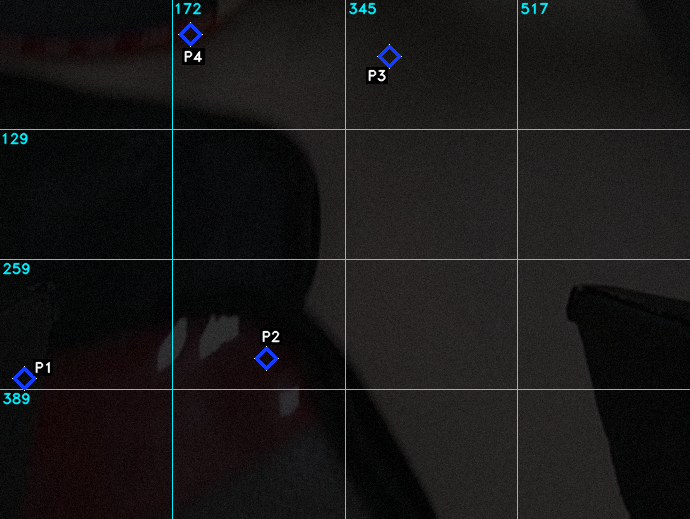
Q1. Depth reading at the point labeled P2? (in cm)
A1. 22.6

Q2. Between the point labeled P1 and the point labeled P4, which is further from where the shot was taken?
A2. point labeled P4

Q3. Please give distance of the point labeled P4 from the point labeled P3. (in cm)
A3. 9.9

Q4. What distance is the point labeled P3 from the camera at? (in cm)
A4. 37.2

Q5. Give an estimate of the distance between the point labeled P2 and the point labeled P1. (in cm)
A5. 14.1

